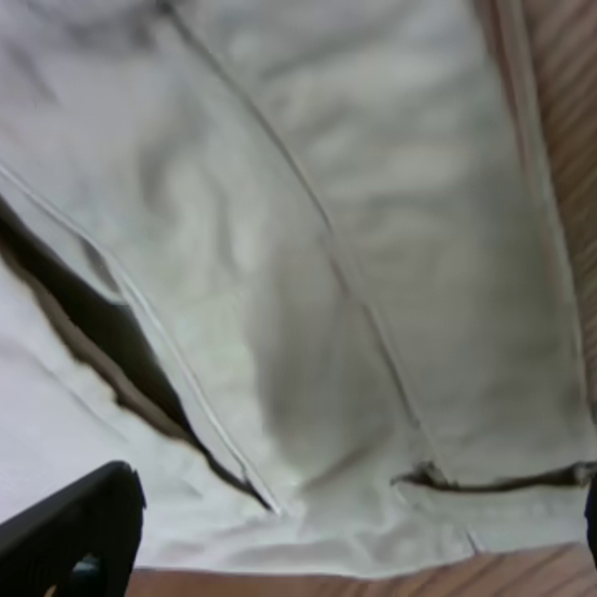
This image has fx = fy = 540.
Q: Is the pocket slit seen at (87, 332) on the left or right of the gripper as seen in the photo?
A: Left
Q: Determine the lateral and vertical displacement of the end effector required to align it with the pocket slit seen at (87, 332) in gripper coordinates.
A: 4.2 inches to the left / 1.0 inches down
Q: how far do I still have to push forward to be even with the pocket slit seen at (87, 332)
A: 4.2 inches
